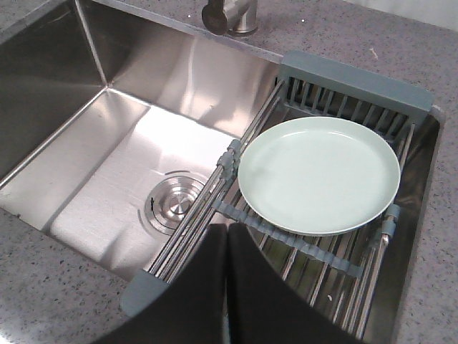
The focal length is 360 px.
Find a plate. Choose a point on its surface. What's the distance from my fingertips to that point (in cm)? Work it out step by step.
Where the fingertips would meet: at (228, 252), depth ≈ 12.0 cm
Plate: at (318, 175), depth ≈ 43.5 cm
Ahead = object depth - fingertip depth = 43.5 - 12.0 = 31.5 cm
Right of the fingertips ≈ 11.0 cm
Down from the fingertips ≈ -1.5 cm
Total distance = √(ahead² + right² + down²) = √(31.5² + 11.0² + (-1.5)²) = 33.4 cm
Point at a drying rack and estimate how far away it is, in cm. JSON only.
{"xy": [338, 268], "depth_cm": 38.9}
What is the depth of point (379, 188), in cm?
39.8
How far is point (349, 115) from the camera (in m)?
0.49
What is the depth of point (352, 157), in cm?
44.1
